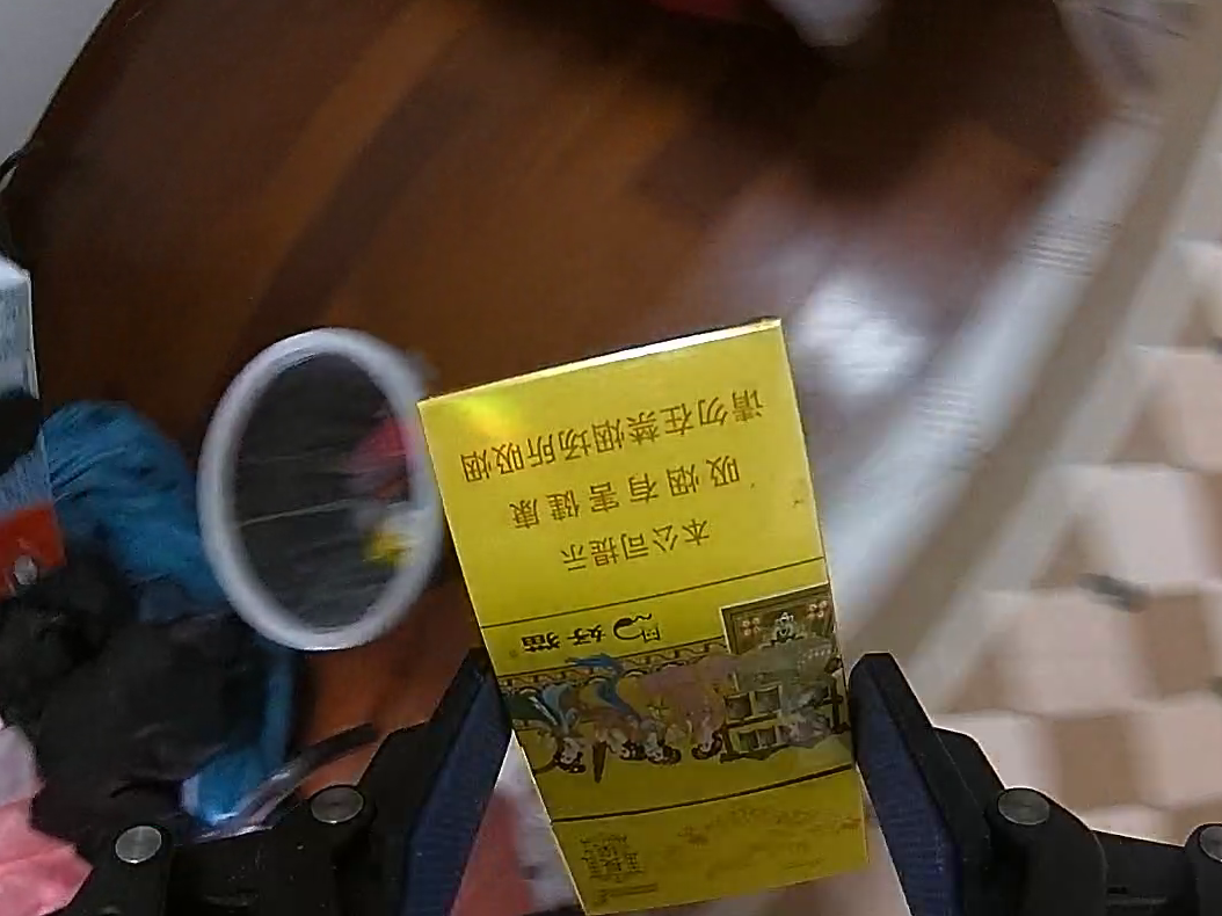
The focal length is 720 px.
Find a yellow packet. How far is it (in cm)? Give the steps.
Position in the image: (628, 502)
Opposite edges: (493, 664), (829, 591)
Size in pixels = √((829 - 493)² + (664 - 591)²) = 344 px
True size ≈ 5.3 cm
Depth = focal length · true size / size in pixels = 720 · 5.3 / 344 = 11.1 cm
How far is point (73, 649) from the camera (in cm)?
54.8
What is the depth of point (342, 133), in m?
0.84
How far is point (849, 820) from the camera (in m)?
0.11
